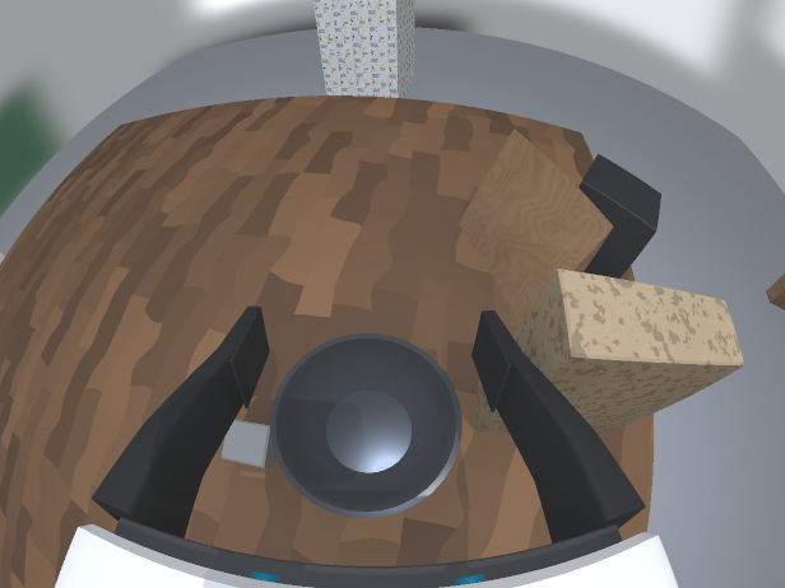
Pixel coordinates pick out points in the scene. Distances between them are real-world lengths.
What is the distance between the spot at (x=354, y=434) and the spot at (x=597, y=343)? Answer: 0.135 m
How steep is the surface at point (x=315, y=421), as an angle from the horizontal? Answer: 42 degrees
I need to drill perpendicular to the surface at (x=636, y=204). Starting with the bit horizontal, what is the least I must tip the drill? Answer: 90 degrees
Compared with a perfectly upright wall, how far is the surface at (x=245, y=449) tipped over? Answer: 90 degrees
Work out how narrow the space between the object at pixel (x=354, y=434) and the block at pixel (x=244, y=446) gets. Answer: 0.014 m
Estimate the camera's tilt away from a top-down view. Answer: 33 degrees
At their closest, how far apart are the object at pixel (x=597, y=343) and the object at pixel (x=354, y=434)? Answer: 0.015 m
